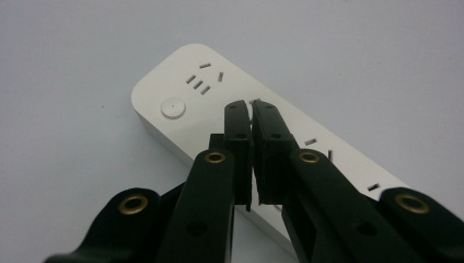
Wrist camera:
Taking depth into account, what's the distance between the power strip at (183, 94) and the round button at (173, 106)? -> 1 cm
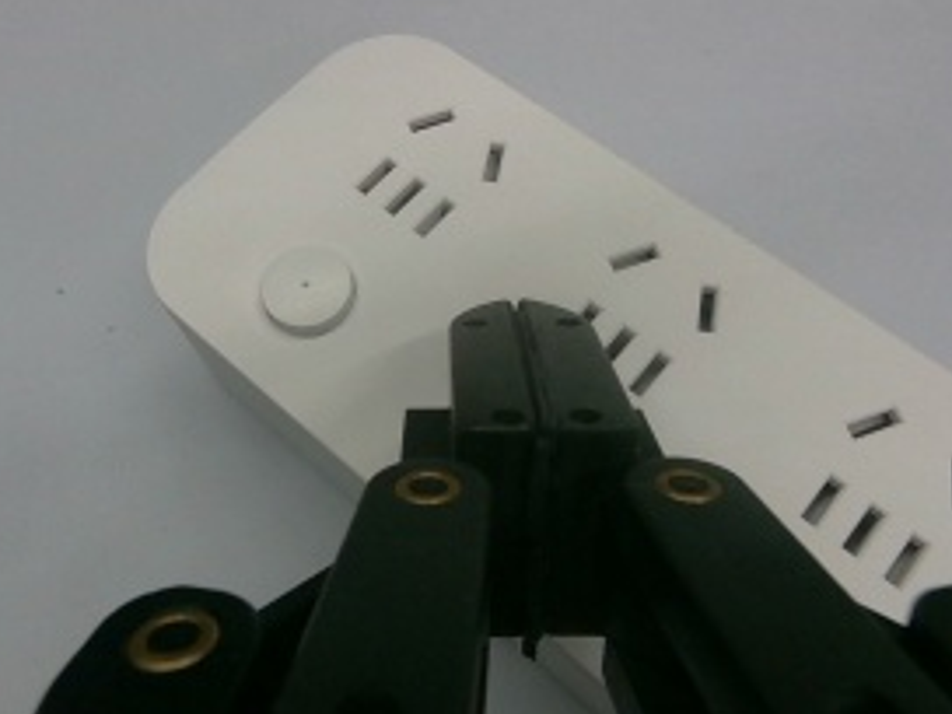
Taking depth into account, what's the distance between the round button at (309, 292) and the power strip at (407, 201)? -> 2 cm
